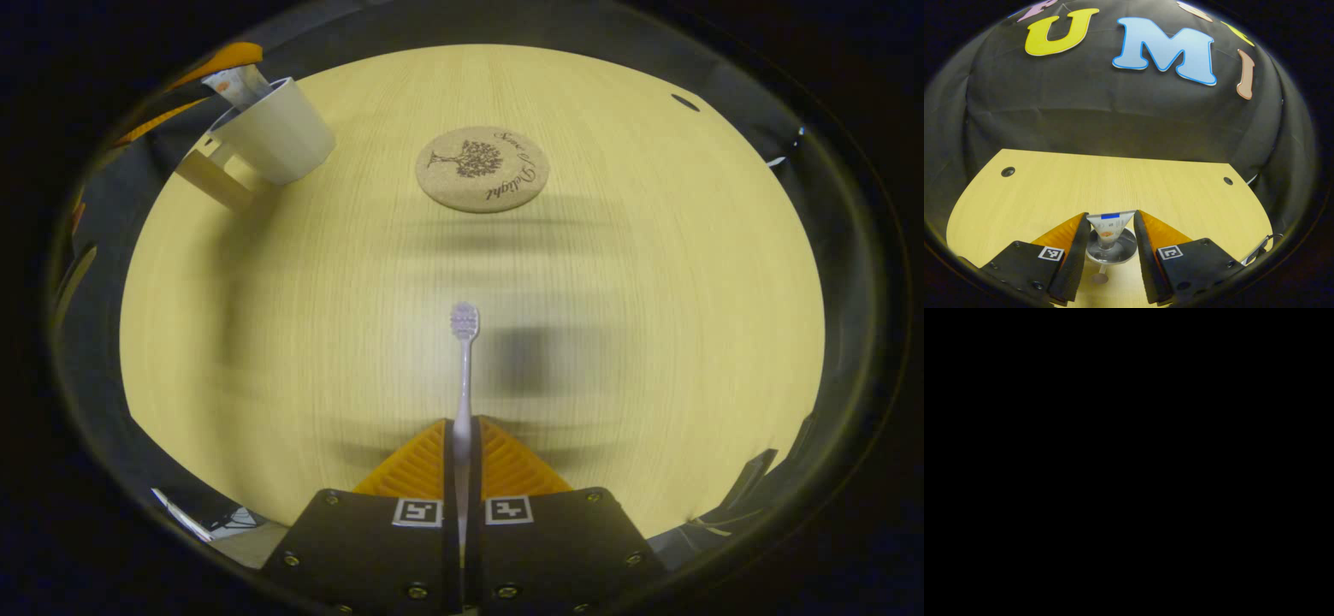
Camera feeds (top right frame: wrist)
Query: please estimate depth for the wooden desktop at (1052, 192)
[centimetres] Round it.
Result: Approximately 32 cm.
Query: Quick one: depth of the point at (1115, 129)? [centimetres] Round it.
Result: Its depth is about 53 cm.
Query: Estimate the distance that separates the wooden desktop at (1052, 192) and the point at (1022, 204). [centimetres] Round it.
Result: Looks like 9 cm.
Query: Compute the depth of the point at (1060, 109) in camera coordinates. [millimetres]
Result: Roughly 468 mm from the viewpoint.
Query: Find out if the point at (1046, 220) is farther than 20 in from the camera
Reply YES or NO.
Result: NO
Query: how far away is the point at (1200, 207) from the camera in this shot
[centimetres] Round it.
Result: Estimated at 36 cm.
